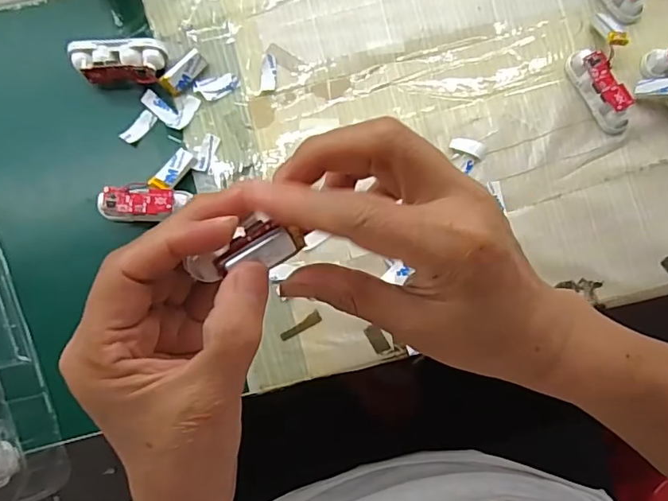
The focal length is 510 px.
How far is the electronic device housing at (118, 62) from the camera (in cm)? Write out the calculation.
Edge pixels: (71, 65), (168, 60)
Actual size ≈ 6.5 cm
Size in the image = √((168 − 71)² + (65 − 60)²) = 97 px
Distance = focal length × actual size ÷ size in the image = 510 × 6.5 ÷ 97 = 34.2 cm
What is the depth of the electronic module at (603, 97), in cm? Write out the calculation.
Edge pixels: (573, 54), (624, 132)
Actual size ≈ 6.4 cm
Size in the image = √((624 − 573)² + (132 − 54)²) = 93 px
Distance = focal length × actual size ÷ size in the image = 510 × 6.4 ÷ 93 = 35.1 cm
